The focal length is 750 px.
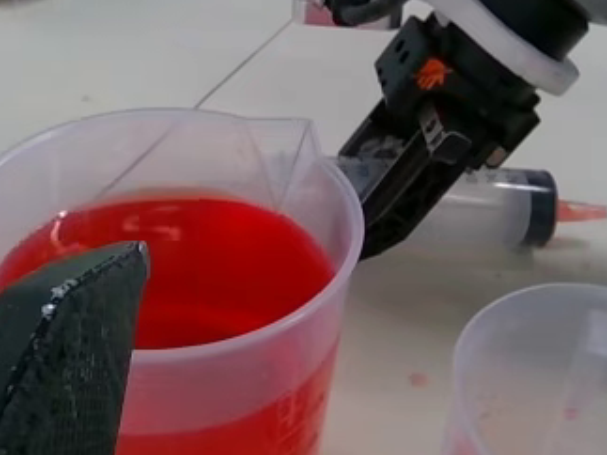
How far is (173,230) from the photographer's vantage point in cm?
21.3

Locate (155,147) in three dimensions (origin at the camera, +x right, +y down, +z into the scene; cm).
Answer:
(-4.1, -2.2, 20.6)

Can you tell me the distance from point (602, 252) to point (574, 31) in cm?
12.1

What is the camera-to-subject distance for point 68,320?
0.074m

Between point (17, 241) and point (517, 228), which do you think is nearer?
point (17, 241)

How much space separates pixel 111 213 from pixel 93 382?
13.3cm

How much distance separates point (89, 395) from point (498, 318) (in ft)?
0.416

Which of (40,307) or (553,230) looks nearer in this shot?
(40,307)

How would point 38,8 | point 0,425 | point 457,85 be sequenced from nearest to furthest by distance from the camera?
point 0,425
point 457,85
point 38,8

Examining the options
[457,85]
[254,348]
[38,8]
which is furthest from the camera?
[38,8]

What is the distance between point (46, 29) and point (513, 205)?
0.319 meters

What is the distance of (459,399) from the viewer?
0.161 meters

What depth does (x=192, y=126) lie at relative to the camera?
20.6 centimetres

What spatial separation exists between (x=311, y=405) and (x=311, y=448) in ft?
0.073

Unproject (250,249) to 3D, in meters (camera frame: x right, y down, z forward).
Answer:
(-0.015, 0.006, 0.209)

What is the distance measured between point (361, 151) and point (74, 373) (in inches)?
8.71

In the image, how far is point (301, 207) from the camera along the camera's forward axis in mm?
200

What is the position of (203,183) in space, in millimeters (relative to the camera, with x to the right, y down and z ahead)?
(-28, -12, 212)

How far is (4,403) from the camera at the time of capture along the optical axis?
6.2 cm

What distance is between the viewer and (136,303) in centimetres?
9.9

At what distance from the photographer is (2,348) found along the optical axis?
67 mm

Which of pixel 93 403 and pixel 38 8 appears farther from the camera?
pixel 38 8

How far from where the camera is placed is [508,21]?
0.802ft
